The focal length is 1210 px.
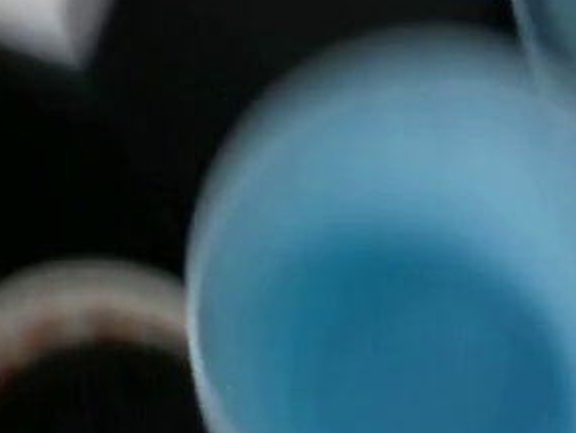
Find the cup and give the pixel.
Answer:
[440,303]

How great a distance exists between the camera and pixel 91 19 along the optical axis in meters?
0.291

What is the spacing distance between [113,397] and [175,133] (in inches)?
2.51

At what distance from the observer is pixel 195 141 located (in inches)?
11.14

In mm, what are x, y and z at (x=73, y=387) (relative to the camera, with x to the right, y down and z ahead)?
(-49, 39, 272)

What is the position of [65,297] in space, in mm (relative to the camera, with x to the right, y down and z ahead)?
(-50, 18, 271)

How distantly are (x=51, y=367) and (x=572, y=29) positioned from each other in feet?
0.456

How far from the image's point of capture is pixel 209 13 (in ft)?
0.947

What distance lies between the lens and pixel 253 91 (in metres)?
0.285

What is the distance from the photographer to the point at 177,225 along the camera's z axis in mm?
278

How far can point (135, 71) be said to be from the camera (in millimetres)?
288

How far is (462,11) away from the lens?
0.285 meters

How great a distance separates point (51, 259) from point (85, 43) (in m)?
0.053

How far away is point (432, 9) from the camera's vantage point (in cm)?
28.5
